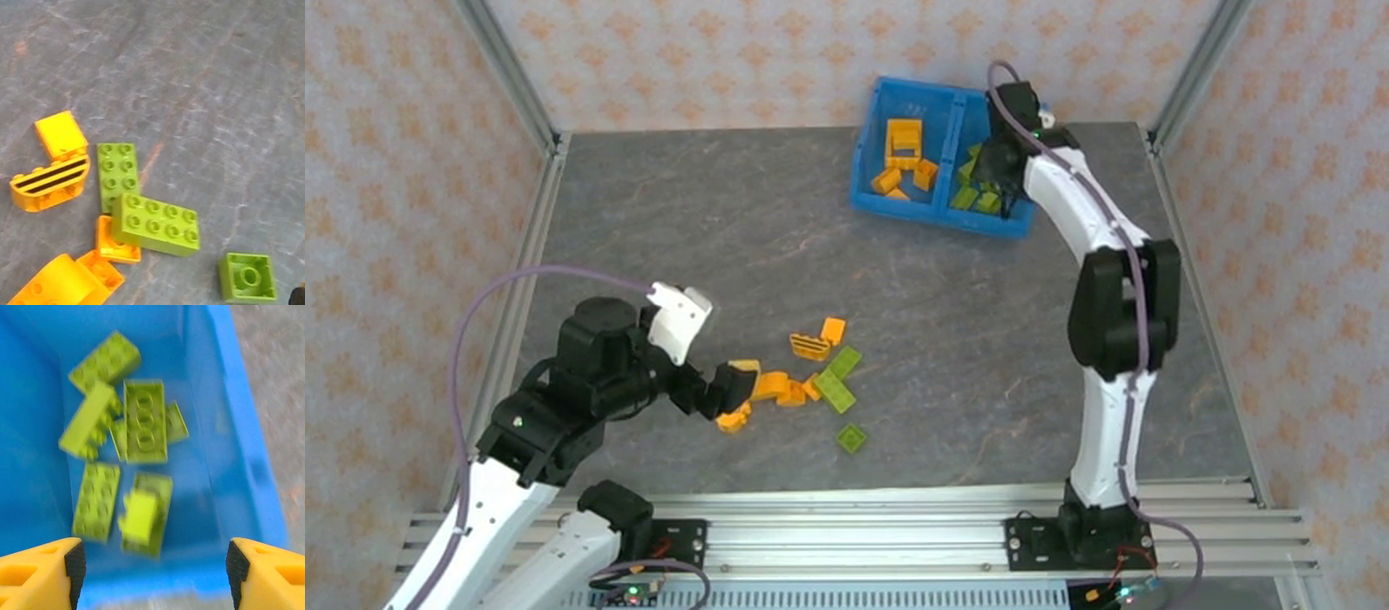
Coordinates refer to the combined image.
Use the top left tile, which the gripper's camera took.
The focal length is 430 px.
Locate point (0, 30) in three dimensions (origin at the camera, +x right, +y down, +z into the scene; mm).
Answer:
(-154, -126, 416)

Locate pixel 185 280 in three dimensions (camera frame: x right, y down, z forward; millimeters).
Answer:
(24, 97, 336)

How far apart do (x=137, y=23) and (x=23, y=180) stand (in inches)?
9.26

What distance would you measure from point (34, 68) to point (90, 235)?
0.573 ft

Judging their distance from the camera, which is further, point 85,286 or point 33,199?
point 33,199

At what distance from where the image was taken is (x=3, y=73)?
390 millimetres

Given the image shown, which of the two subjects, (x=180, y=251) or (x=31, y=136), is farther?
(x=31, y=136)

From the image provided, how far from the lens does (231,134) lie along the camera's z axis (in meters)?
0.416

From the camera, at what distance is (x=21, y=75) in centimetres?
39.4

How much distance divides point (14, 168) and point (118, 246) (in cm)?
10.8

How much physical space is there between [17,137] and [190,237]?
166 millimetres

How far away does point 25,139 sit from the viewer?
1.187 ft

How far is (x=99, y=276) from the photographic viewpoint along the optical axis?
0.300 metres

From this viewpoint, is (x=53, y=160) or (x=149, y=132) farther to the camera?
(x=149, y=132)

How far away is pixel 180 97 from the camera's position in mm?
424

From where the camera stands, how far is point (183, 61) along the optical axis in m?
0.449

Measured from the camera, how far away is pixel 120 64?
428 mm
